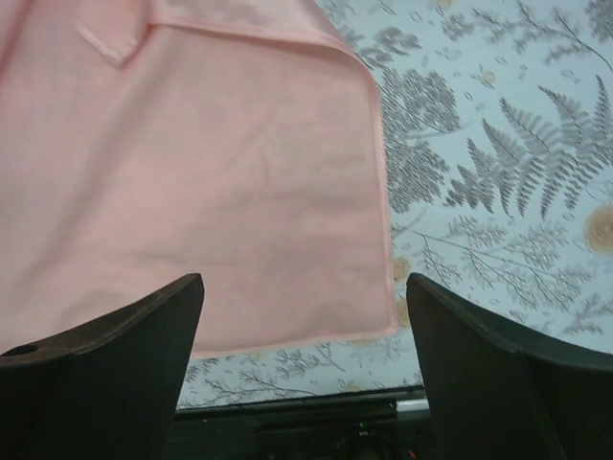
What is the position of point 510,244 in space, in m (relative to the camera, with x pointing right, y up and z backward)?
(0.166, -0.009, -0.306)

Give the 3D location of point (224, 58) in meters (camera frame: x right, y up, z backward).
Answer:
(-0.060, 0.128, -0.273)

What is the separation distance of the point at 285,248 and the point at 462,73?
188 millimetres

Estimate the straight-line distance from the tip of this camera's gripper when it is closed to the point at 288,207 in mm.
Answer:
154

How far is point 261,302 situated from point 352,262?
0.084 m

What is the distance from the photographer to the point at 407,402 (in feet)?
1.106

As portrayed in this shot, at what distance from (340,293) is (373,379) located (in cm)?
8.6

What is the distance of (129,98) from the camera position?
27.8 cm

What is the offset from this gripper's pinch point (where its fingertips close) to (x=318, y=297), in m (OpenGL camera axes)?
(0.011, -0.034, -0.165)

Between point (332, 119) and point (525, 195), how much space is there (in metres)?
0.165

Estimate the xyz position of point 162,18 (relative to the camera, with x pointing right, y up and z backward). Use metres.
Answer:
(-0.103, 0.154, -0.266)

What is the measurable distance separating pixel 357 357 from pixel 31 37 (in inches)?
13.90

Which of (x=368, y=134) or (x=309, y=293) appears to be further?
(x=309, y=293)

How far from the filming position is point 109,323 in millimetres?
93

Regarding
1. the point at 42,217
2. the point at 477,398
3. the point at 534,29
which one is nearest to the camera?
the point at 477,398

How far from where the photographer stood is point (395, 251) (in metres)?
0.306

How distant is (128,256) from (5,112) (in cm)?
13.9

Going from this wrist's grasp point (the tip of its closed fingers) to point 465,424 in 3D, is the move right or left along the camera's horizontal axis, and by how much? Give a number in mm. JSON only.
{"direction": "right", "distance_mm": 42}

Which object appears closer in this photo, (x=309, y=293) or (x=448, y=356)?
(x=448, y=356)

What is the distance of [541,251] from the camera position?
12.10 inches

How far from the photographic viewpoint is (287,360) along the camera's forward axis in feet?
1.074

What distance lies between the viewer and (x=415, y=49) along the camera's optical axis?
273 mm

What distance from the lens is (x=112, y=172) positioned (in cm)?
29.0

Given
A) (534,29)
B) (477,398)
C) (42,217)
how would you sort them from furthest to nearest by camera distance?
(42,217) > (534,29) > (477,398)

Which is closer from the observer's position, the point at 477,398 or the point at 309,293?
the point at 477,398

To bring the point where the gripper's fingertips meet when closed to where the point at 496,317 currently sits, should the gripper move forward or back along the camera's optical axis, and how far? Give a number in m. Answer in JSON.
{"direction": "back", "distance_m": 0.050}

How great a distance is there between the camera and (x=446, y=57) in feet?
0.899
